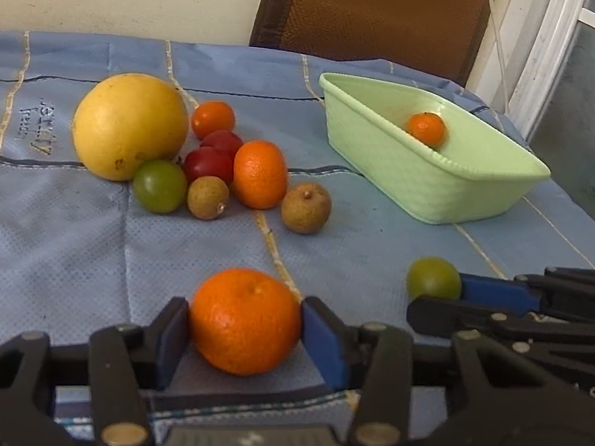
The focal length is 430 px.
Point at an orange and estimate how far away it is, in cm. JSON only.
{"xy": [245, 322], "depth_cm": 13.4}
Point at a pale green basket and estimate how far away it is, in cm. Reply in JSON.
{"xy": [459, 181], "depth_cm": 24.8}
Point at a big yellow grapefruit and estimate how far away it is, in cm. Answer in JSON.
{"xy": [130, 126], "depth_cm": 20.8}
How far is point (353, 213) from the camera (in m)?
0.271
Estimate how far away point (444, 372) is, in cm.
8.9
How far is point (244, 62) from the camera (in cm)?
47.5
